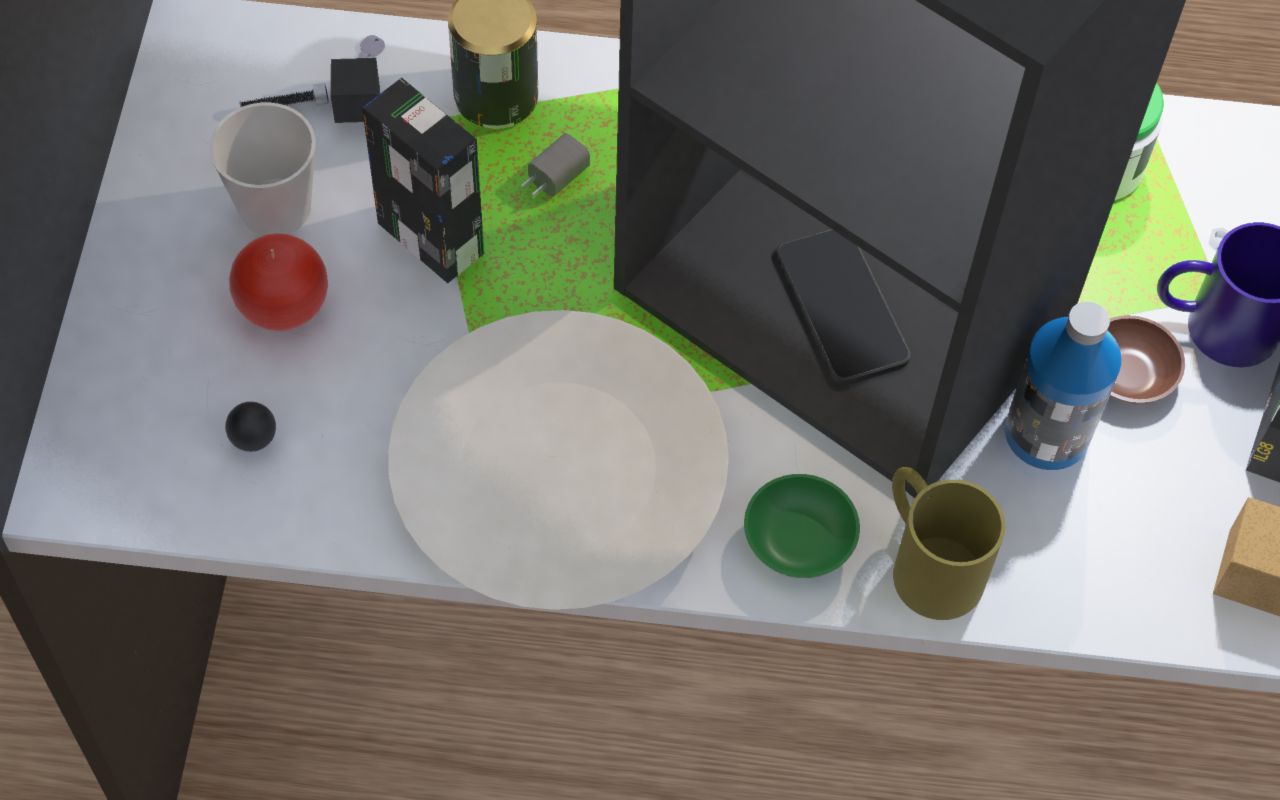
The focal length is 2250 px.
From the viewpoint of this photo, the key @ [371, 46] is 200 centimeters away.
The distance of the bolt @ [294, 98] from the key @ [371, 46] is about 9 centimeters.
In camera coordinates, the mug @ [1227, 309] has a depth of 180 centimeters.
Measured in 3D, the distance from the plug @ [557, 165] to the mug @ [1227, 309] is 56 centimeters.
